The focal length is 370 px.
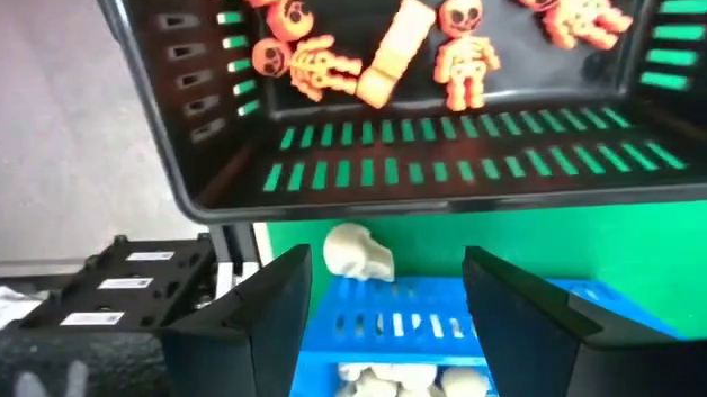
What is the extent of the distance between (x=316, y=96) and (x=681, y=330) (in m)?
0.200

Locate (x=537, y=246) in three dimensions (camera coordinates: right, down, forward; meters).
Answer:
(0.079, 0.021, 0.156)

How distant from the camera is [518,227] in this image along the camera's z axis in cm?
15.3

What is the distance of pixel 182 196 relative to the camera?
9.4 cm

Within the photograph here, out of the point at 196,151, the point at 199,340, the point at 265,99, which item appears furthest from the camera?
the point at 265,99

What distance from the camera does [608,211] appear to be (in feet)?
0.485

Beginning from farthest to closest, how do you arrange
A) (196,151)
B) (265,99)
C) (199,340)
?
(265,99) > (196,151) > (199,340)

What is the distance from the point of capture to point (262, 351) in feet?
0.214

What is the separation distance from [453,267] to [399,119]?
0.074 m

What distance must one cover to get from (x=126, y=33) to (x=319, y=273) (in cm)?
12.4

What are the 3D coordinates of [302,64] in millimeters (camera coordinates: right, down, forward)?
(-17, -44, 120)

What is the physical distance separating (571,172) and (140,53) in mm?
111

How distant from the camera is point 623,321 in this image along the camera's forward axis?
0.063 meters

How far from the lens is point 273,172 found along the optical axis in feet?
0.368

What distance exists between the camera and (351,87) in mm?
123

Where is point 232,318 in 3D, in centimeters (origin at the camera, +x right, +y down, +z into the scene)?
(-2.1, 2.1, 6.2)

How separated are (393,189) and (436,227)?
6.4cm

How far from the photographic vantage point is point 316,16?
0.394 feet

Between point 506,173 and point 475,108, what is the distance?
0.130 ft

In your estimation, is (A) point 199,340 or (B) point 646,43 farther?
(B) point 646,43

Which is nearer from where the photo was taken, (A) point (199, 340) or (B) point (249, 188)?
(A) point (199, 340)

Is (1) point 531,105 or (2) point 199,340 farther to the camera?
(1) point 531,105

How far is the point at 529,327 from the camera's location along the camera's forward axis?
7.2 centimetres
